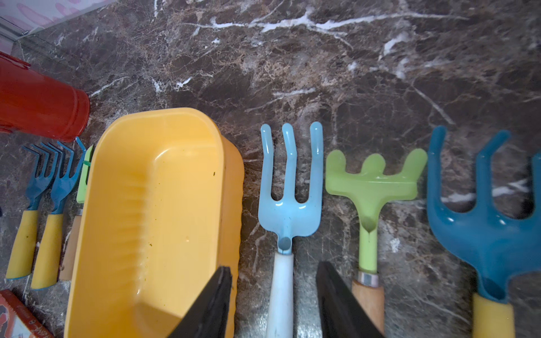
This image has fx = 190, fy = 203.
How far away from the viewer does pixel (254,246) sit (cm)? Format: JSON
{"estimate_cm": 20.2}

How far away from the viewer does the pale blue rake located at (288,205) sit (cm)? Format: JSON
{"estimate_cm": 18.8}

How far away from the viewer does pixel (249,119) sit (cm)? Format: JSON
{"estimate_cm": 22.4}

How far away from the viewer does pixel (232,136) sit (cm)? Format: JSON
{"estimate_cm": 22.9}

